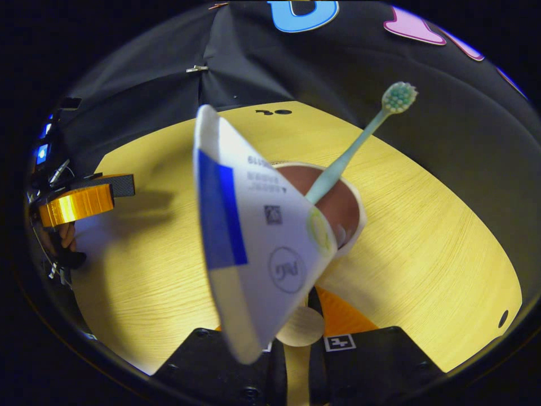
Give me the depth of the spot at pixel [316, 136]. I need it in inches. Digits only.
14.1
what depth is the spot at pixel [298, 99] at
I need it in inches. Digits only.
22.6
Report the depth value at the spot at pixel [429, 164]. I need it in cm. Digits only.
26.7
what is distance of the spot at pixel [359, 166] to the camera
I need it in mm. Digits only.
282
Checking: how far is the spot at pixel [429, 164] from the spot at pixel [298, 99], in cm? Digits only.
52.2
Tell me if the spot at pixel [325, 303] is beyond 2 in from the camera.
Yes
